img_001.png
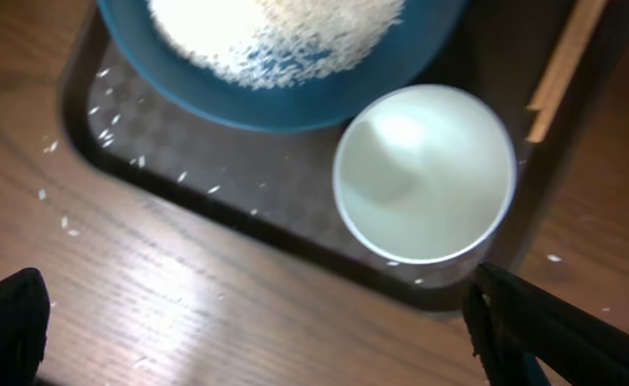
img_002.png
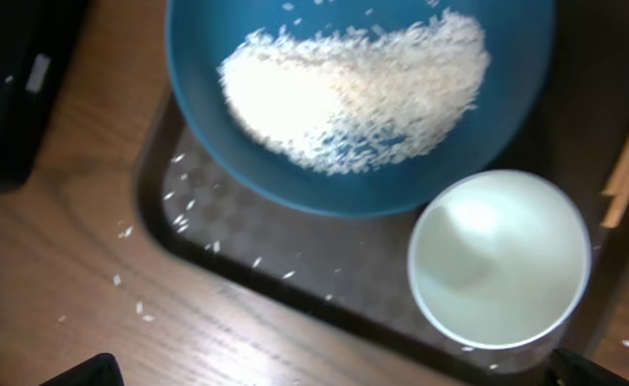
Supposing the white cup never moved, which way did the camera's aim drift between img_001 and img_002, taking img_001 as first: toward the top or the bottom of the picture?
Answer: the top
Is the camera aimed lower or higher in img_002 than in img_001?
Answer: higher
